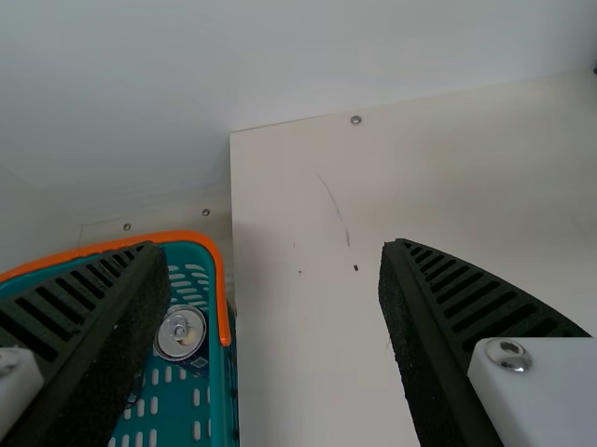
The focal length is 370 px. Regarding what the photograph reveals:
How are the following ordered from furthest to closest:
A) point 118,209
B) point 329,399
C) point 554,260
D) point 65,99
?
point 118,209, point 65,99, point 554,260, point 329,399

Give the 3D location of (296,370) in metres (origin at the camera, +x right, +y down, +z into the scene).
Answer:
(-0.002, 0.140, 0.332)

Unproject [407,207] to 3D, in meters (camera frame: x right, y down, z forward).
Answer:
(0.120, -0.012, 0.401)

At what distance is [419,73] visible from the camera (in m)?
0.44

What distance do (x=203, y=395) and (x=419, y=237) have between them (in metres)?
0.33

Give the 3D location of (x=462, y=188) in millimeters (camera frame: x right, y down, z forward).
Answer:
(182, -33, 404)

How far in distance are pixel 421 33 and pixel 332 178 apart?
187mm

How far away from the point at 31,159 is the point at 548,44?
0.67 metres

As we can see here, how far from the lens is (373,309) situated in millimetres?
351

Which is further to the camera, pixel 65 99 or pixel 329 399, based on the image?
pixel 65 99

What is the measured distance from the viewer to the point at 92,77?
0.40 m

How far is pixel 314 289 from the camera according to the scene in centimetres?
36.8

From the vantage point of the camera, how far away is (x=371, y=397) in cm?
31.3

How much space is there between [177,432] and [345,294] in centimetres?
28.0

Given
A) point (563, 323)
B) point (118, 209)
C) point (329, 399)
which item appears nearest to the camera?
point (563, 323)

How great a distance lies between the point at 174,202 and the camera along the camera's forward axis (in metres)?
0.60

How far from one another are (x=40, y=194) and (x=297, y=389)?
48.3 centimetres

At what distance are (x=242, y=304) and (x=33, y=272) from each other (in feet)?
0.70

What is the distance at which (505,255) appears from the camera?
360 millimetres

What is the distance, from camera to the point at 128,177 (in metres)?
0.54

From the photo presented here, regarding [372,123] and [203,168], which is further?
[203,168]

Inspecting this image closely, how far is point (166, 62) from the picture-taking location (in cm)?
39.2

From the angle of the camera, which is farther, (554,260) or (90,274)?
(554,260)
